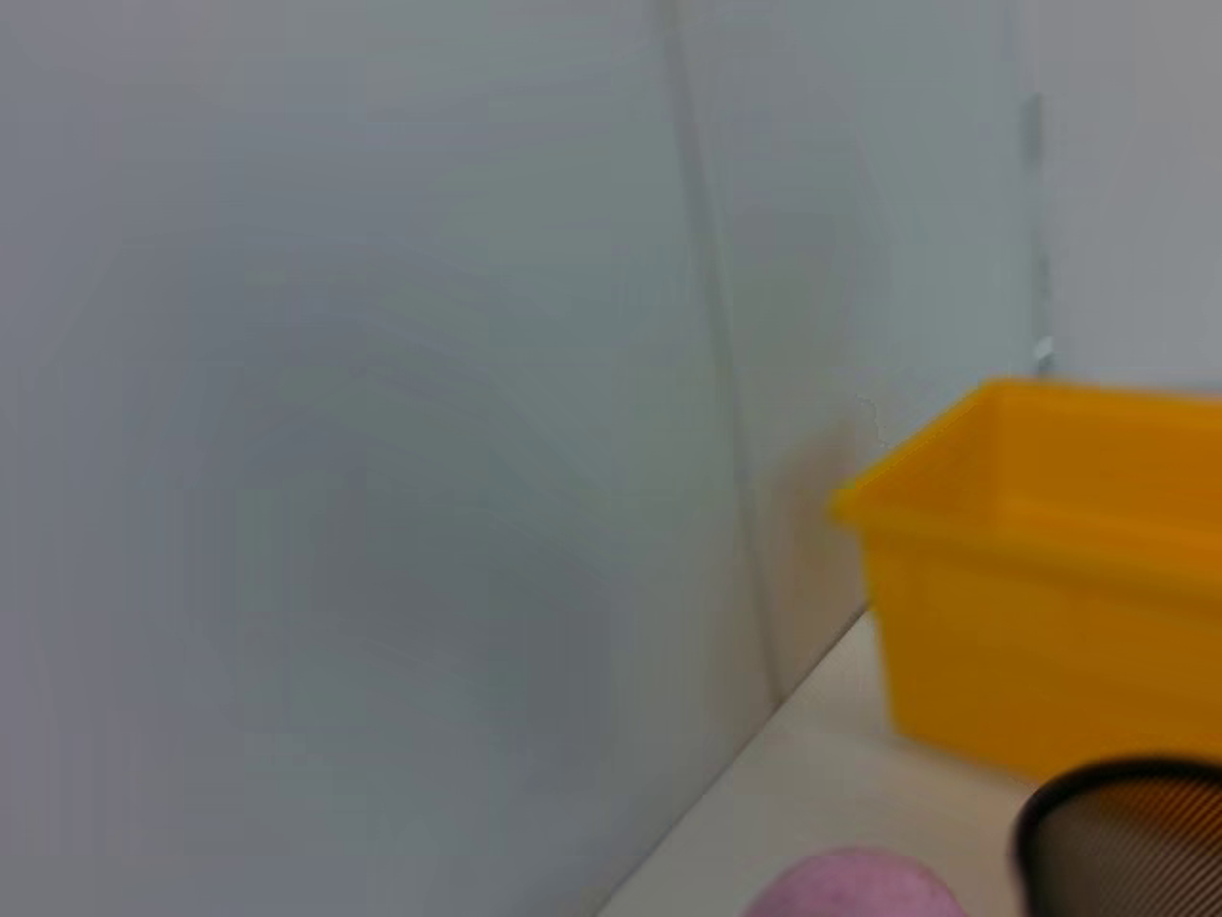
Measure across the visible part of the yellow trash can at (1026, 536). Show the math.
Real size ≈ 17.4 cm
Edge pixels: (1026, 381), (1026, 776)
Size in pixels = 776 - 381 = 395 px
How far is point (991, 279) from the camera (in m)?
0.73
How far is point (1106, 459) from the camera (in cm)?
51.1
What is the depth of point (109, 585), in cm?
26.9
